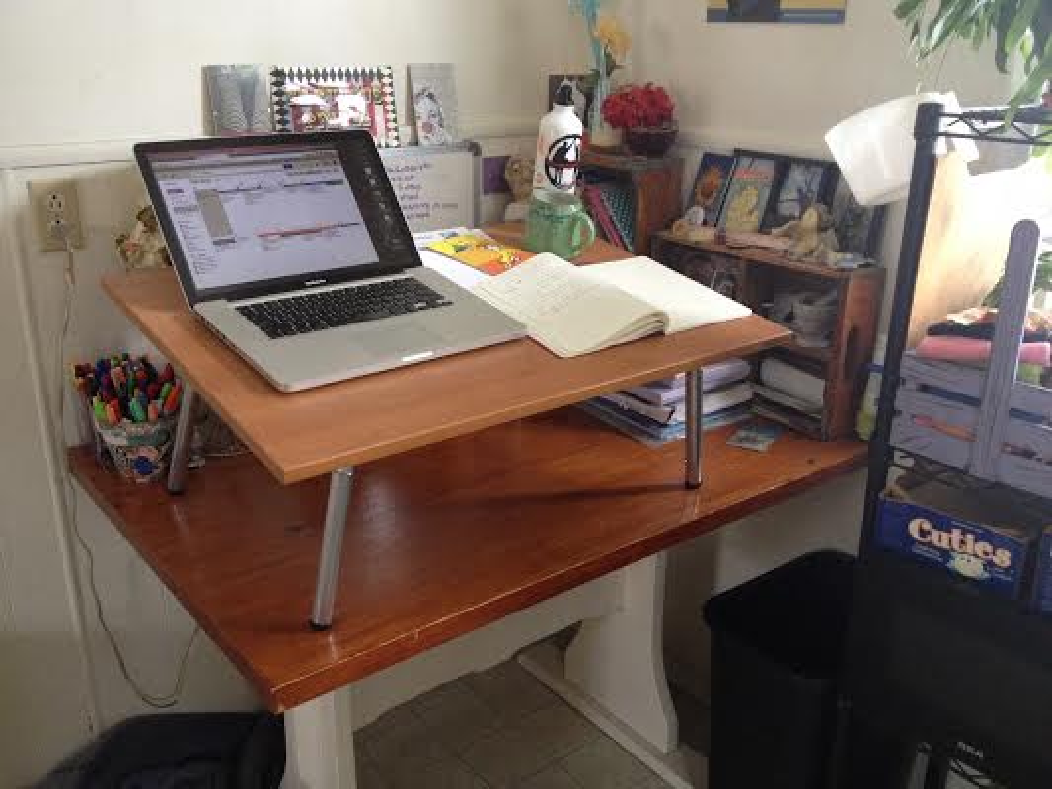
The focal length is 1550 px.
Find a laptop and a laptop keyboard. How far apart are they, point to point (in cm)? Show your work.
Laptop: pixel (308, 257), depth ≈ 219.6 cm
Laptop keyboard: pixel (340, 306), depth ≈ 211.1 cm
Offset in the image plane ≈ 9.3 cm
Depth offset = 219.6 − 211.1 = 8.5 cm
Distance = √(offset in the image plane² + depth offset²) = √(9.3² + 8.5²) = 12.6 cm
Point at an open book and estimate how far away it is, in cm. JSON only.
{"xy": [602, 302], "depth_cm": 214.8}
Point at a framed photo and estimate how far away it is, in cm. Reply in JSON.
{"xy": [336, 101], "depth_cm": 245.9}
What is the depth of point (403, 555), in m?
2.13
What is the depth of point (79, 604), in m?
2.47
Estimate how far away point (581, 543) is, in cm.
216.7
